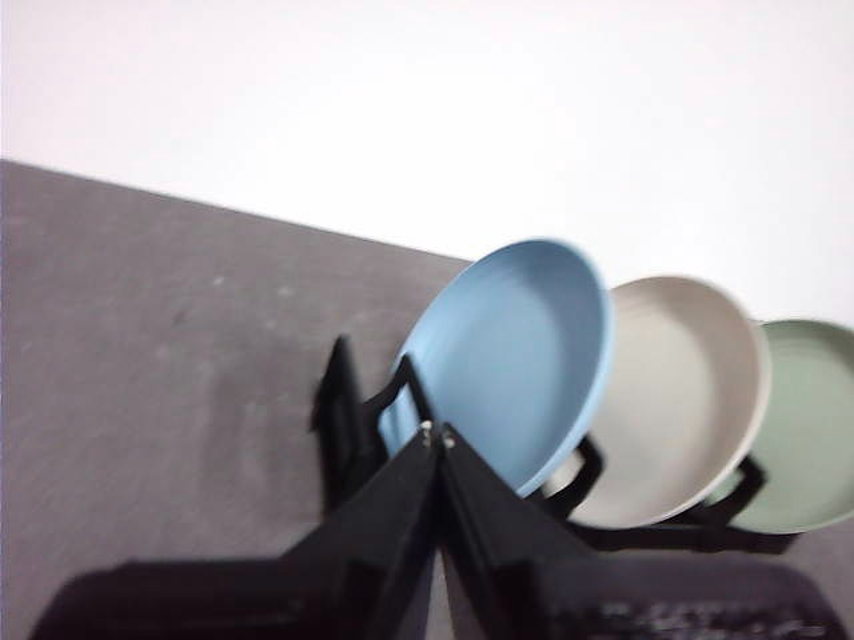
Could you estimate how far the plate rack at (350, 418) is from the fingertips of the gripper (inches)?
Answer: 9.4
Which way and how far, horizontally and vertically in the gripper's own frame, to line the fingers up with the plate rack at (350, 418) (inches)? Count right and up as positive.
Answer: -2.0, -4.3
